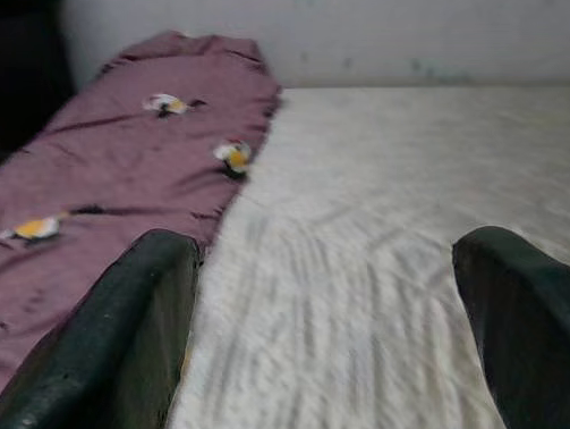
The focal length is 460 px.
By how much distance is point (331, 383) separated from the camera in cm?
43.4

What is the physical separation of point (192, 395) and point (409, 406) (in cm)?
19.9

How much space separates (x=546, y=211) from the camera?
668mm

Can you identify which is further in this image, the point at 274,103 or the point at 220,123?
the point at 274,103

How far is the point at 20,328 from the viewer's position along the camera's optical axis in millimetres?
474

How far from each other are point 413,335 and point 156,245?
440mm

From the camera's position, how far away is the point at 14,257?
594mm

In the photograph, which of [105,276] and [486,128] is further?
[486,128]

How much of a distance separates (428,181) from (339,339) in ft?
1.274

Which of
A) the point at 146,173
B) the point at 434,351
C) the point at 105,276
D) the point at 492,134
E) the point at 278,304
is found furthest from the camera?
the point at 492,134

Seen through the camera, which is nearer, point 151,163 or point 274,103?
point 151,163

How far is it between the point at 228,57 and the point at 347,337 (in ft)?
2.927

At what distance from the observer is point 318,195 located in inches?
29.35

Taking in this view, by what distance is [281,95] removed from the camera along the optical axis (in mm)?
1214

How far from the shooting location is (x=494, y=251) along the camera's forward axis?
0.086 metres

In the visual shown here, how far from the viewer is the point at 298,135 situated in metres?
0.970

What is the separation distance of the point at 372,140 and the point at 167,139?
40.3 cm

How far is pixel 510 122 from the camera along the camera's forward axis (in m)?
0.981

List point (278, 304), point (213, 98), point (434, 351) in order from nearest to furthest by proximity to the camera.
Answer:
point (434, 351) < point (278, 304) < point (213, 98)

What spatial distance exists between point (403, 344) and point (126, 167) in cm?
56.8

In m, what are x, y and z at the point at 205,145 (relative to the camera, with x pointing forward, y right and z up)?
(0.850, -0.145, 0.125)

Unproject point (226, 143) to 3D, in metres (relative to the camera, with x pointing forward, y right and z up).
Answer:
(0.855, -0.108, 0.130)

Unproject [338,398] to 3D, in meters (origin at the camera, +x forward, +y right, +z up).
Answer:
(0.419, 0.049, -0.168)
